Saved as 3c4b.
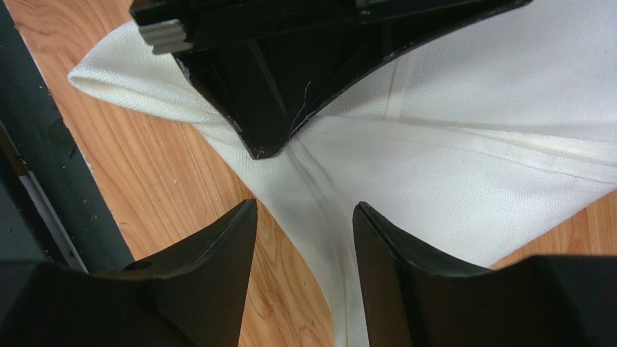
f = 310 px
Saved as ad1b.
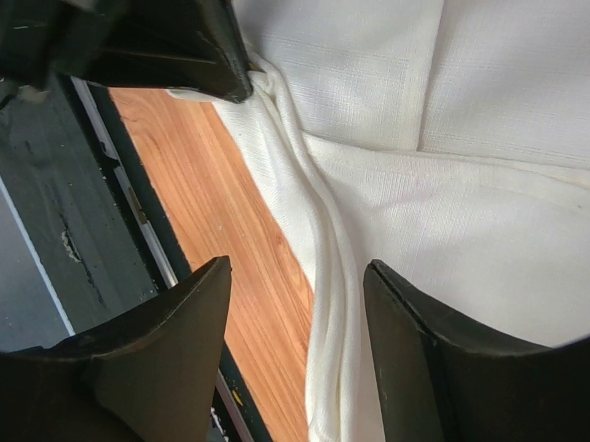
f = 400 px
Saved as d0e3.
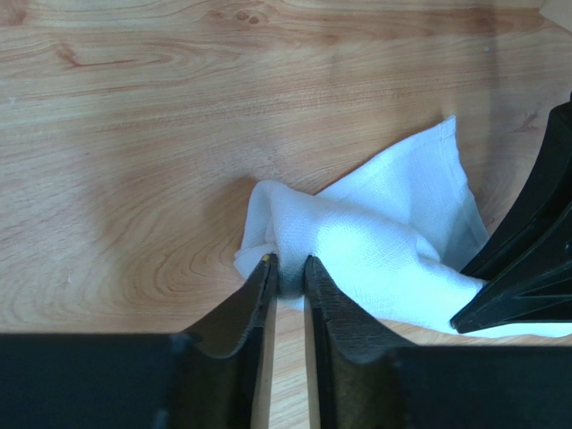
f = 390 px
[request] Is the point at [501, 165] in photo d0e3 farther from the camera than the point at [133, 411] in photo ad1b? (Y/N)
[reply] Y
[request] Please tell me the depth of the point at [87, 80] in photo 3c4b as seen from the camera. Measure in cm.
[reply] roughly 14.3 centimetres
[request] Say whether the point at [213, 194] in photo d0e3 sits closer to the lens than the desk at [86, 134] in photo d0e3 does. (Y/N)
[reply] N
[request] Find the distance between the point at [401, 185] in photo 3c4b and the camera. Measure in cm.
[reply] roughly 18.2 centimetres
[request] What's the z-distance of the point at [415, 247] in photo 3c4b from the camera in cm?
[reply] roughly 8.9 centimetres
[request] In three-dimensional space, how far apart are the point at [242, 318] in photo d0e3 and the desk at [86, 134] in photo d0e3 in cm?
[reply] roughly 10.7 centimetres
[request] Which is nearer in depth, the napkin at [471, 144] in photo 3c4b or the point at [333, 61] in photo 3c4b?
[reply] the point at [333, 61] in photo 3c4b
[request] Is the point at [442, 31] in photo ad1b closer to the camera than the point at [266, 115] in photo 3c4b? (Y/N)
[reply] N
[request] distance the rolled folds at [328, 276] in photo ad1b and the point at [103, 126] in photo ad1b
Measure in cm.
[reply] roughly 20.7 centimetres
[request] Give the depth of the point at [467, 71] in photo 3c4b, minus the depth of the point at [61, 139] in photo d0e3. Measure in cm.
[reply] 2.6 centimetres
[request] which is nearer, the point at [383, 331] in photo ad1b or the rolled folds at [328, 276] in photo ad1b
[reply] the point at [383, 331] in photo ad1b
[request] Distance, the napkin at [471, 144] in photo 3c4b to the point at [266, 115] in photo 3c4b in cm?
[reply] roughly 12.6 centimetres
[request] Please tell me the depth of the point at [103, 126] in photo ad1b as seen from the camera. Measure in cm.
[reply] roughly 29.2 centimetres
